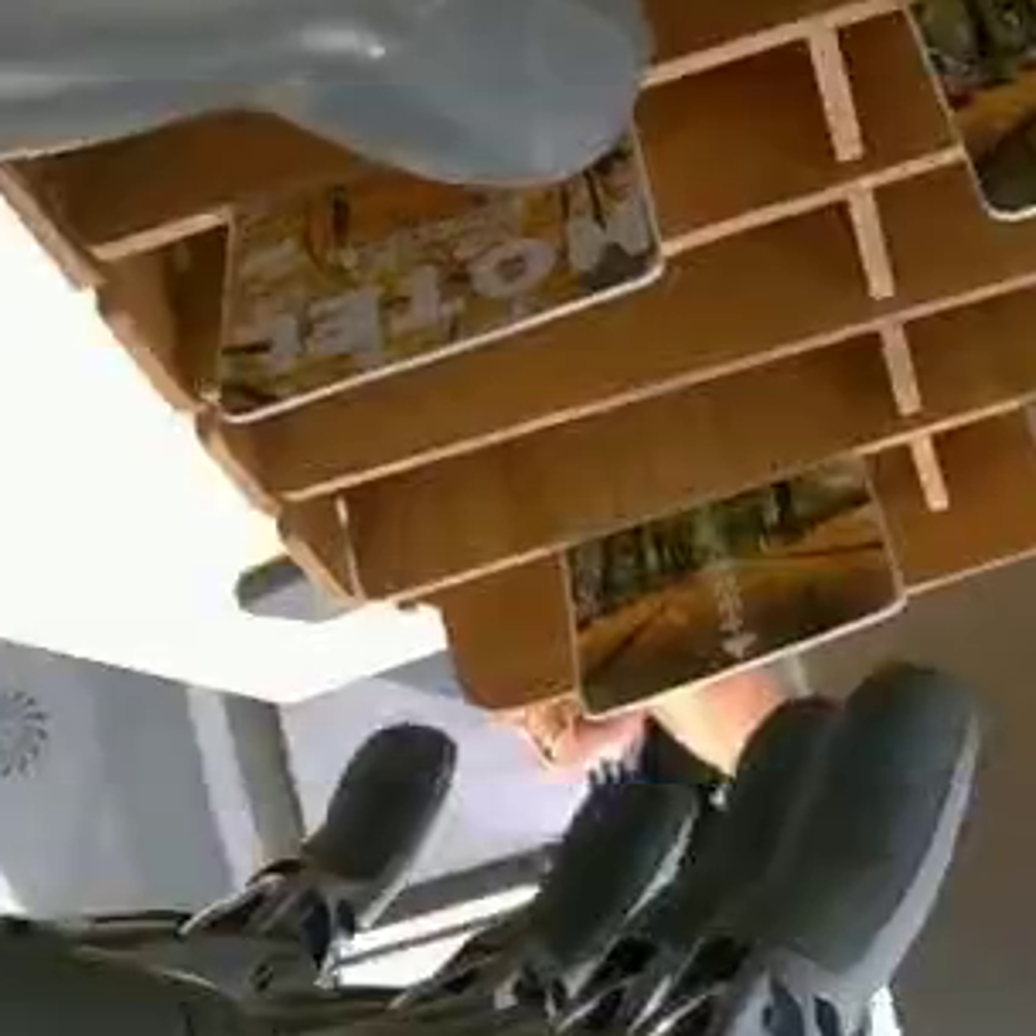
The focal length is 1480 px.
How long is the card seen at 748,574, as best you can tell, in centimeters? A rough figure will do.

5

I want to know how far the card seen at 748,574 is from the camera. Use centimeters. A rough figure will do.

24

